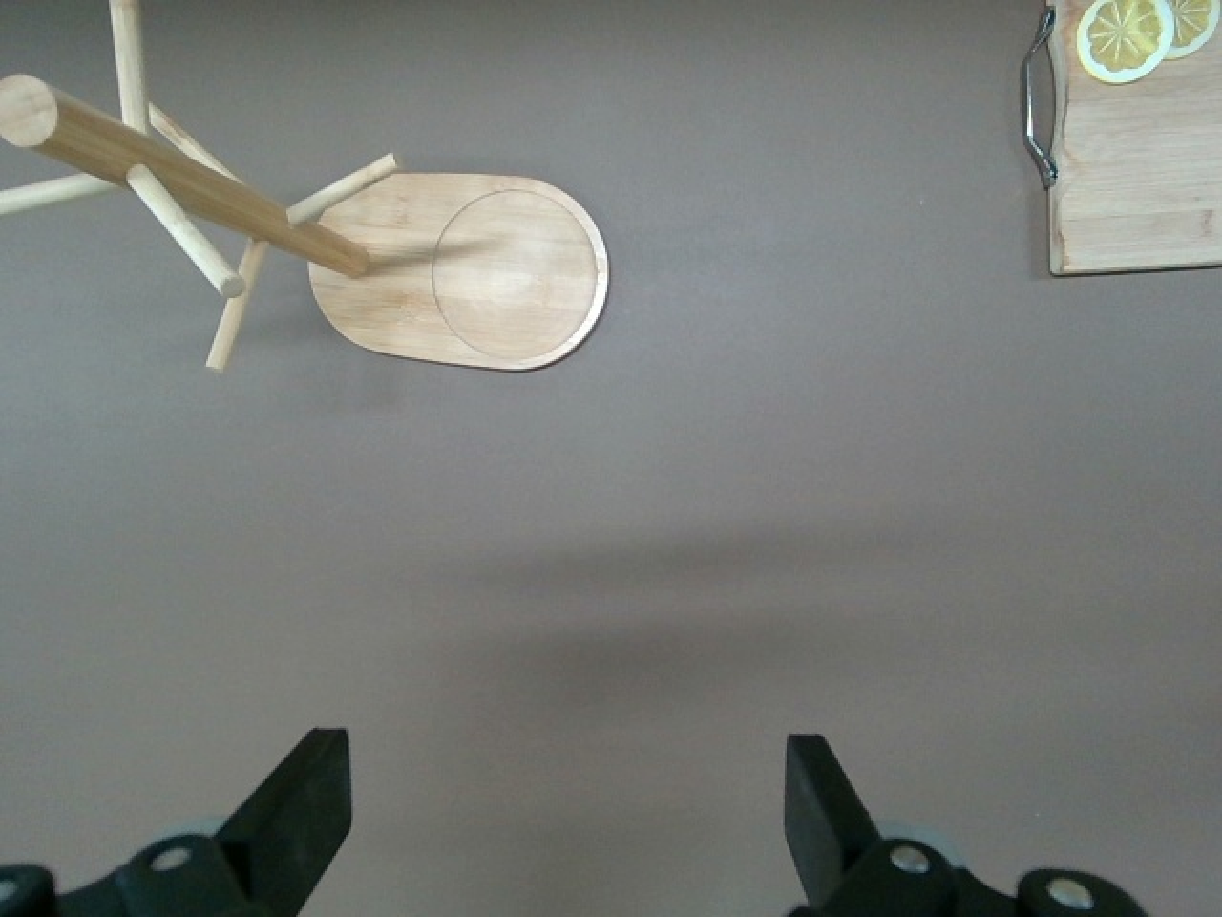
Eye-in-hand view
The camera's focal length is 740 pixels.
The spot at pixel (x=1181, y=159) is 2 cm above the work surface.
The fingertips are 39 cm off the work surface.
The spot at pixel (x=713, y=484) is 0 cm above the work surface.
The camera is 54 cm above the work surface.
